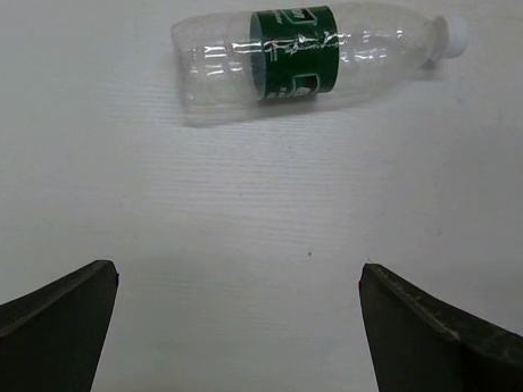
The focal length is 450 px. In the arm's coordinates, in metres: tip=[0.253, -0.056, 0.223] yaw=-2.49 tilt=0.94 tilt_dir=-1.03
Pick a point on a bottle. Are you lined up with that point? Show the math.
Bottle: pixel (243, 59)
Going straight down, the gripper lands at: (209, 255)
Gap right in the image ≈ 0.022 m
Gap up in the image ≈ 0.141 m
Image right, in the arm's axes = (cos(yaw), sin(yaw)) = (cos(-2.49), sin(-2.49)) = (-0.795, -0.606)
Image up, in the arm's axes = (-sin(yaw), cos(yaw)) = (0.606, -0.795)
Move = gap right × image right + gap up × image up = 0.022 × (-0.795, -0.606) + 0.141 × (0.606, -0.795) = (0.068, -0.125) m
Goal = tip + move = (0.253, -0.056) + (0.068, -0.125) = (0.321, -0.181) m
Distance to move = √(0.068² + (-0.125)²) = 0.142 m
Lined up (within 0.02 m)? 0.142 ≥ 0.02, so no
